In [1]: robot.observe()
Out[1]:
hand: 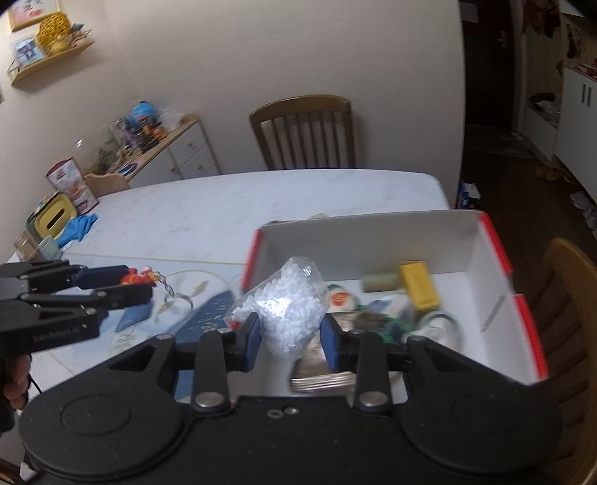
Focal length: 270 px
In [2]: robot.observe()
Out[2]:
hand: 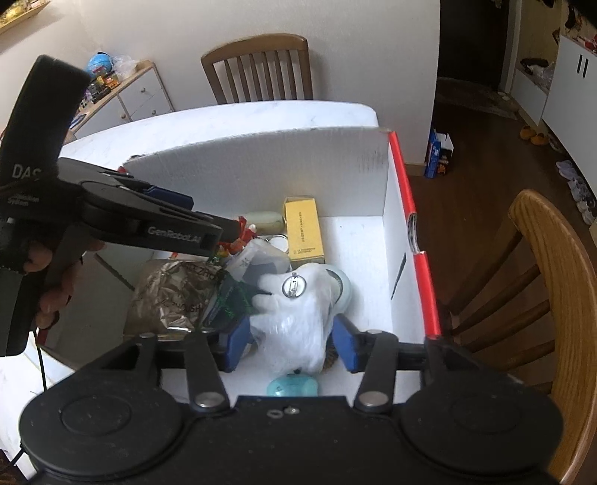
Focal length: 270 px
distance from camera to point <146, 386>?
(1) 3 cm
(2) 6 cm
(2) 6 cm
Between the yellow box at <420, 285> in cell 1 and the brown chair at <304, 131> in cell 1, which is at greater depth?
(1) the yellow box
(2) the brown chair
(2) the brown chair
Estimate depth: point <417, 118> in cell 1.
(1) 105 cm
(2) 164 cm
(1) 105 cm
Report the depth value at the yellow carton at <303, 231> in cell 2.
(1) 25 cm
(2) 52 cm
(1) 25 cm
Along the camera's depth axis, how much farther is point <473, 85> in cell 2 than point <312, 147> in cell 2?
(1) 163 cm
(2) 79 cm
(1) 163 cm
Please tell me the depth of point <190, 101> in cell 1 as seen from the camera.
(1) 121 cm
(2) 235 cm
(1) 121 cm
